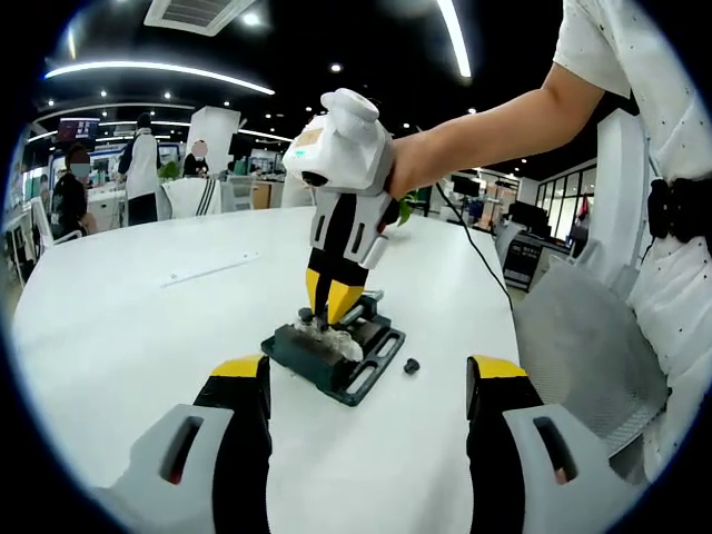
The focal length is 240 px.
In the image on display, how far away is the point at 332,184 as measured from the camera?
0.18 m

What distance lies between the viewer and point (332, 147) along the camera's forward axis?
0.496 feet

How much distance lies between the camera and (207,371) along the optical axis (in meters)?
0.20

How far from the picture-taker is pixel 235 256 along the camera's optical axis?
20.68 inches

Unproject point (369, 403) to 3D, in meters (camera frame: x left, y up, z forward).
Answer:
(-0.006, -0.148, 0.209)

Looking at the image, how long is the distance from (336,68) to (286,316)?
4.49 meters

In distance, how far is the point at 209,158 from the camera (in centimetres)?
444.1

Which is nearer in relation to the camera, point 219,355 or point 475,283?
point 219,355

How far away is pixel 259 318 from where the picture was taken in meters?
0.32

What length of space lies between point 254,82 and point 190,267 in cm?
499.8

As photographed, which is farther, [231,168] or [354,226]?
[231,168]

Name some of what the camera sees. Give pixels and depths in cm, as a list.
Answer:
- vise (358, 368): 25.0 cm
- stopper (411, 365): 25.6 cm

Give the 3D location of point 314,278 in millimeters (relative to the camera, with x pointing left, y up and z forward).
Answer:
(50, -19, 231)

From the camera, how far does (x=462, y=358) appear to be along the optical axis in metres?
0.29

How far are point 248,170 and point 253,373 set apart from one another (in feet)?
15.22

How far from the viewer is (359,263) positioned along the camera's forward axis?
0.20 metres

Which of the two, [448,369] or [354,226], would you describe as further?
[448,369]

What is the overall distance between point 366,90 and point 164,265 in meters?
5.04
